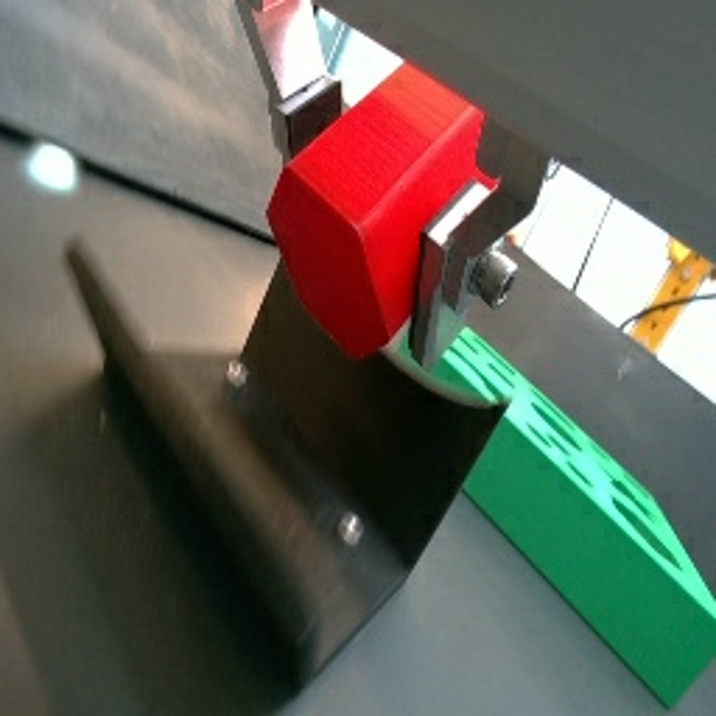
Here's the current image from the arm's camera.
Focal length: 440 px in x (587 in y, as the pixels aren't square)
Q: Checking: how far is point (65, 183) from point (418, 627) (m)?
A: about 0.275 m
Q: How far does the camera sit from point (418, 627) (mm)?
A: about 173 mm
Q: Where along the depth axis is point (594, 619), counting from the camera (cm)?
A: about 26.7 cm
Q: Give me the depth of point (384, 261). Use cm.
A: about 10.5 cm
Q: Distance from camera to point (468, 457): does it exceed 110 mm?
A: yes
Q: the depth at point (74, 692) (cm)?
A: about 9.3 cm
